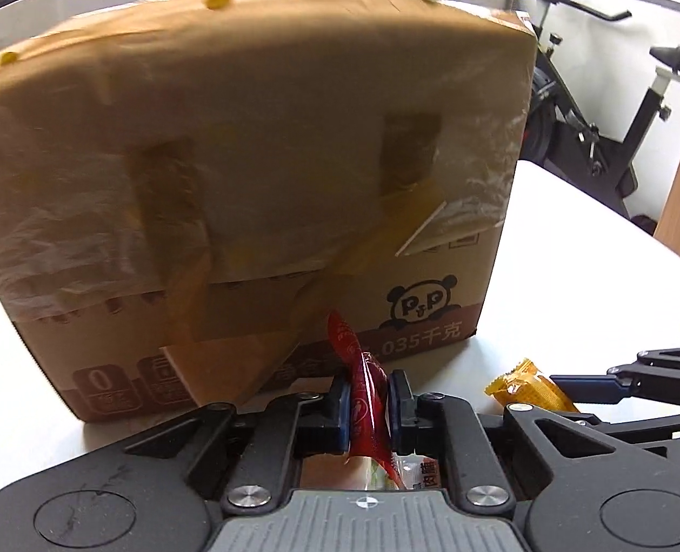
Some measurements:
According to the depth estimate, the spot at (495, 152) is 19.3 cm from the camera.
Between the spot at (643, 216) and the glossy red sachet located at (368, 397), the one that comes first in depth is the glossy red sachet located at (368, 397).
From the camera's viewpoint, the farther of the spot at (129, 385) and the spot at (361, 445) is the spot at (129, 385).
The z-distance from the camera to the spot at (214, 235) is 17.2 cm.
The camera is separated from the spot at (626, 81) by 117.6 cm.
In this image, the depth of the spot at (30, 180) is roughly 13.2 cm.
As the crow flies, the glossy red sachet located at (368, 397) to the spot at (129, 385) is 15.8 cm.
